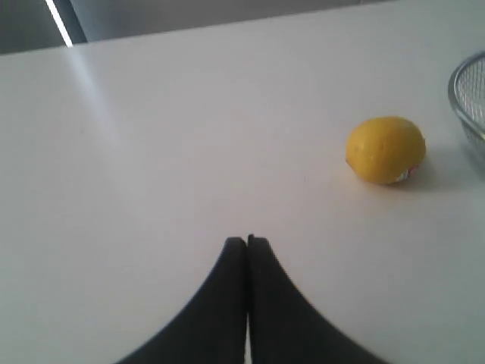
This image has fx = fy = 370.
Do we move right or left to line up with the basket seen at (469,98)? That's right.
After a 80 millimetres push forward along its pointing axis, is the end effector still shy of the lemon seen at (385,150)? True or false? true
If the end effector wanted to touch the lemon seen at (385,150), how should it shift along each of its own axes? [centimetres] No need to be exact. Shift 11 centimetres right, 2 centimetres down and 18 centimetres forward.
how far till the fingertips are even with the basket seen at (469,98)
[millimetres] Approximately 248 millimetres.
